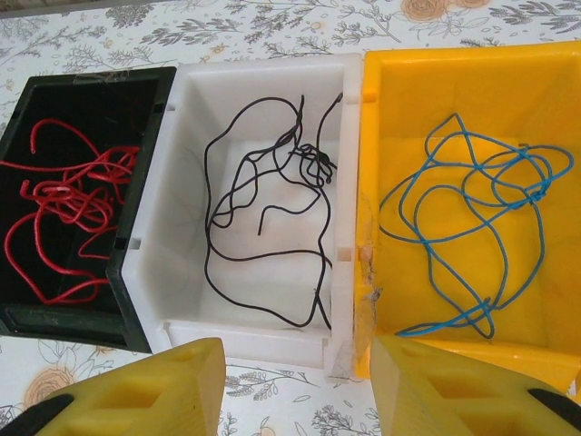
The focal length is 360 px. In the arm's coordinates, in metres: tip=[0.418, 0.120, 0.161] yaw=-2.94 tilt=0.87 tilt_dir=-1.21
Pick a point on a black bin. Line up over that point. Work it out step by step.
Black bin: pixel (146, 136)
Going straight down, the gripper lands at: (333, 362)
Offset right in the picture ~ -0.103 m
Offset up in the picture ~ 0.129 m
Picture right, in the arm's axes = (cos(yaw), sin(yaw)) = (cos(-2.94), sin(-2.94)) = (-0.980, -0.200)
Picture up, in the arm's axes = (-sin(yaw), cos(yaw)) = (0.200, -0.980)
Move = offset right * picture right + offset up * picture up = -0.103 * (-0.980, -0.200) + 0.129 * (0.200, -0.980) = (0.127, -0.106) m
Target = tip + move = (0.418, 0.120) + (0.127, -0.106) = (0.545, 0.014) m
Distance to move = sqrt(0.127**2 + (-0.106)**2) = 0.165 m
Lined up already (within 0.02 m)? 0.165 >= 0.02, so no
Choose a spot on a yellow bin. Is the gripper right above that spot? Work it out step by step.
Yellow bin: pixel (408, 101)
Going straight down, the gripper lands at: (333, 362)
Offset right in the picture ~ 0.058 m
Offset up in the picture ~ 0.151 m
Picture right, in the arm's axes = (cos(yaw), sin(yaw)) = (cos(-2.94), sin(-2.94)) = (-0.980, -0.200)
Picture up, in the arm's axes = (-sin(yaw), cos(yaw)) = (0.200, -0.980)
Move = offset right * picture right + offset up * picture up = 0.058 * (-0.980, -0.200) + 0.151 * (0.200, -0.980) = (-0.027, -0.160) m
Target = tip + move = (0.418, 0.120) + (-0.027, -0.160) = (0.391, -0.040) m
Distance to move = sqrt((-0.027)**2 + (-0.160)**2) = 0.162 m
Lined up (within 0.02 m)? 0.162 >= 0.02, so no
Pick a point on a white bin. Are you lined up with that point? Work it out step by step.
White bin: pixel (182, 263)
Going straight down, the gripper lands at: (333, 362)
Offset right in the picture ~ -0.092 m
Offset up in the picture ~ 0.060 m
Picture right, in the arm's axes = (cos(yaw), sin(yaw)) = (cos(-2.94), sin(-2.94)) = (-0.980, -0.200)
Picture up, in the arm's axes = (-sin(yaw), cos(yaw)) = (0.200, -0.980)
Move = offset right * picture right + offset up * picture up = -0.092 * (-0.980, -0.200) + 0.060 * (0.200, -0.980) = (0.102, -0.040) m
Target = tip + move = (0.418, 0.120) + (0.102, -0.040) = (0.520, 0.080) m
Distance to move = sqrt(0.102**2 + (-0.040)**2) = 0.110 m
Lined up (within 0.02 m)? 0.110 >= 0.02, so no
